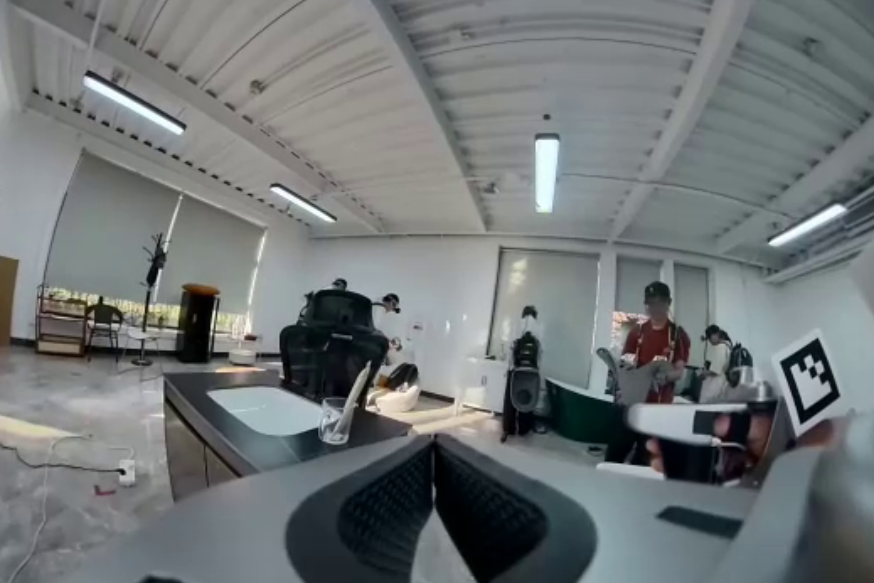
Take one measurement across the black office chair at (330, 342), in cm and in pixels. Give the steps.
Physical span ~ 46.4 cm
Edge pixels: (281, 364), (372, 325)
Span in pixels = sqrt((372 - 281)**2 + (364 - 325)**2) = 99 px
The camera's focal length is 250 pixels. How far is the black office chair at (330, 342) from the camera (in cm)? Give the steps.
Distance = focal length * physical span / span in pixels = 250 * 46.4 / 99 = 117.2 cm
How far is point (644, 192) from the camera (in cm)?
206.9
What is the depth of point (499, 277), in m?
3.913
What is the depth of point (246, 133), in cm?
195.8
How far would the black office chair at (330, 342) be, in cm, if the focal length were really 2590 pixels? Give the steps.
Distance = focal length * physical span / span in pixels = 2590 * 46.4 / 99 = 1213.9 cm
